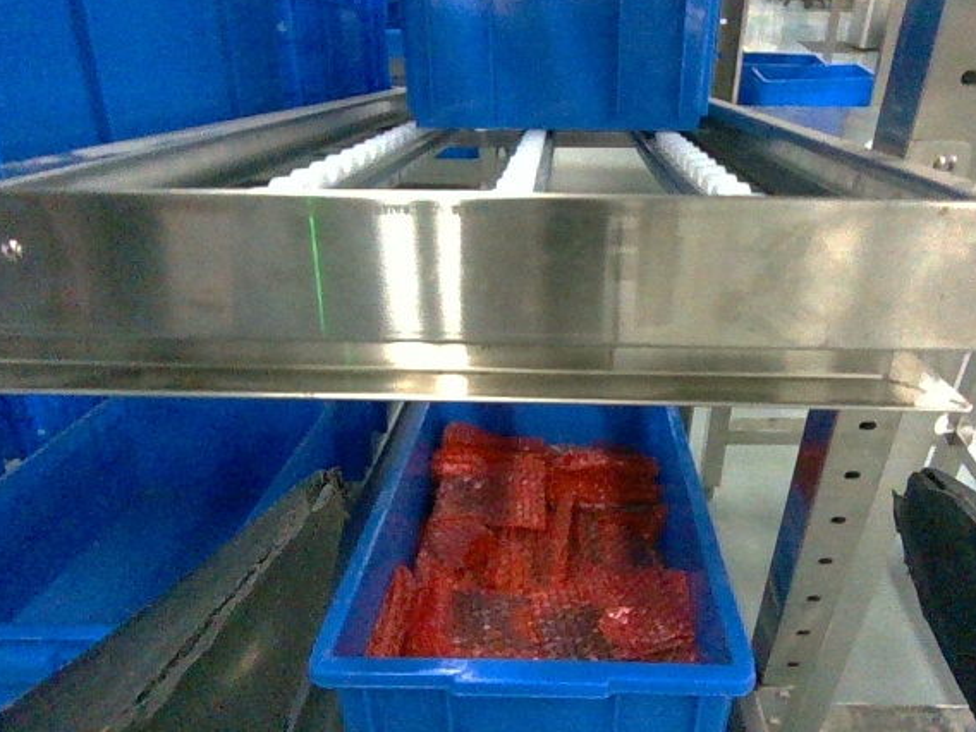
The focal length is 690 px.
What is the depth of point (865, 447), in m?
0.511
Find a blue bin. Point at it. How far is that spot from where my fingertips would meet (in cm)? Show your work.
Where the fingertips would meet: pixel (615, 493), depth: about 10.1 cm
Blue bin: pixel (402, 696), depth: about 53.5 cm
Ahead = object depth - fingertip depth = 53.5 - 10.1 = 43.4 cm
Right of the fingertips: about -12.6 cm
Down from the fingertips: about 25.7 cm
Total distance = sqrt(ahead^2 + right^2 + down^2) = sqrt(43.4^2 + (-12.6)^2 + 25.7^2) = 52.0 cm
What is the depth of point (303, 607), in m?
0.086
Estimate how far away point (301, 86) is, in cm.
79.2
